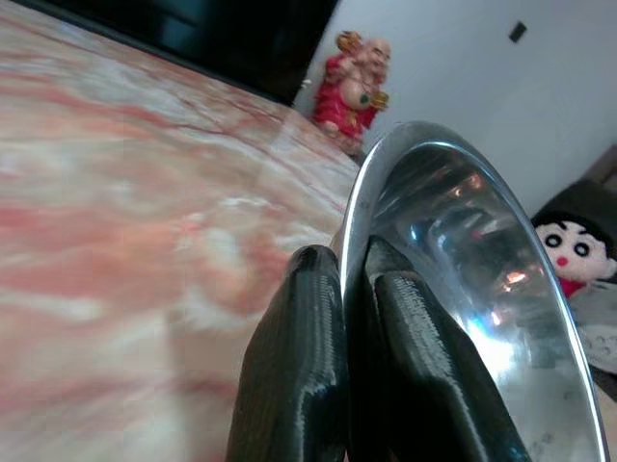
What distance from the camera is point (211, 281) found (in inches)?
10.03

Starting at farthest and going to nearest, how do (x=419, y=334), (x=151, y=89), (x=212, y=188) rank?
(x=151, y=89)
(x=212, y=188)
(x=419, y=334)

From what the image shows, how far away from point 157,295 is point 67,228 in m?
0.071

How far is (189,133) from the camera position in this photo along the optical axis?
18.52 inches

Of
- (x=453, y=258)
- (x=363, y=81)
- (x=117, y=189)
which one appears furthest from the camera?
(x=363, y=81)

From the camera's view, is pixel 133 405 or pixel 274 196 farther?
pixel 274 196

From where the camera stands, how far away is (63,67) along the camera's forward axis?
0.455 m

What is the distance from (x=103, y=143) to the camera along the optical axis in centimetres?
34.3

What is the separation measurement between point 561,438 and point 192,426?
0.161m

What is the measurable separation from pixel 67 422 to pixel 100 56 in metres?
0.578

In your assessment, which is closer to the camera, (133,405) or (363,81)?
(133,405)

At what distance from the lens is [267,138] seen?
630 millimetres

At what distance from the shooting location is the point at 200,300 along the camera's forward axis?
0.235 m

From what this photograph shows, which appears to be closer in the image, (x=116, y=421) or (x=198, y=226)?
(x=116, y=421)

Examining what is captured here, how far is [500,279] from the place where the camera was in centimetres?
19.3

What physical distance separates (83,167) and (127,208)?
55 millimetres

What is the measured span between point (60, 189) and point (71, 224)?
41 mm

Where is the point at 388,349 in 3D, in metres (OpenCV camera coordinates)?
(0.012, 0.019, 0.063)

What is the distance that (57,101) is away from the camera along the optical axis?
0.371m

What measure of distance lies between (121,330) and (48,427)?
55 millimetres

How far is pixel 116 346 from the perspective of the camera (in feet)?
0.594

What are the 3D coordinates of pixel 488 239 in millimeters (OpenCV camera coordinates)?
(85, 4, 187)

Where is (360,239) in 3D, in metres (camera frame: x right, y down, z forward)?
(0.011, 0.002, 0.087)
